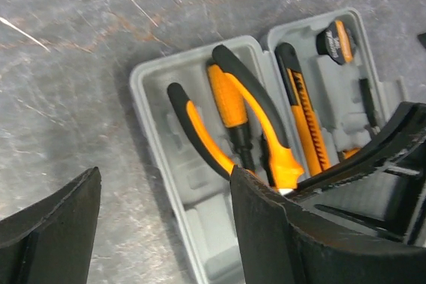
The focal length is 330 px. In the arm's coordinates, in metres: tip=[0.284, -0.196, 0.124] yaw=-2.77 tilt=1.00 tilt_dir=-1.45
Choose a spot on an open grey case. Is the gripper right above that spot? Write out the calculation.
Open grey case: pixel (187, 179)
Spot straight below the gripper: (116, 169)
Gap right in the picture ≈ 0.059 m
Gap up in the picture ≈ -0.009 m
Picture right, in the arm's axes = (cos(yaw), sin(yaw)) = (cos(-2.77), sin(-2.77)) = (-0.932, -0.363)
Picture up, in the arm's axes = (-sin(yaw), cos(yaw)) = (0.363, -0.932)
Move = gap right * picture right + gap up * picture up = 0.059 * (-0.932, -0.363) + (-0.009) * (0.363, -0.932) = (-0.058, -0.013) m
Target = tip + move = (0.284, -0.196) + (-0.058, -0.013) = (0.226, -0.209) m
Distance to move = sqrt((-0.058)^2 + (-0.013)^2) = 0.059 m
Lined up (within 0.02 m)? 0.059 >= 0.02, so no
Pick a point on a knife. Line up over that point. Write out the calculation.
Knife: pixel (306, 116)
Spot straight below the gripper: (116, 169)
Gap right in the picture ≈ 0.172 m
Gap up in the picture ≈ 0.047 m
Picture right, in the arm's axes = (cos(yaw), sin(yaw)) = (cos(-2.77), sin(-2.77)) = (-0.932, -0.363)
Picture up, in the arm's axes = (-sin(yaw), cos(yaw)) = (0.363, -0.932)
Move = gap right * picture right + gap up * picture up = 0.172 * (-0.932, -0.363) + 0.047 * (0.363, -0.932) = (-0.143, -0.106) m
Target = tip + move = (0.284, -0.196) + (-0.143, -0.106) = (0.141, -0.302) m
Distance to move = sqrt((-0.143)^2 + (-0.106)^2) = 0.178 m
Lined up already (within 0.02 m)? 0.178 >= 0.02, so no
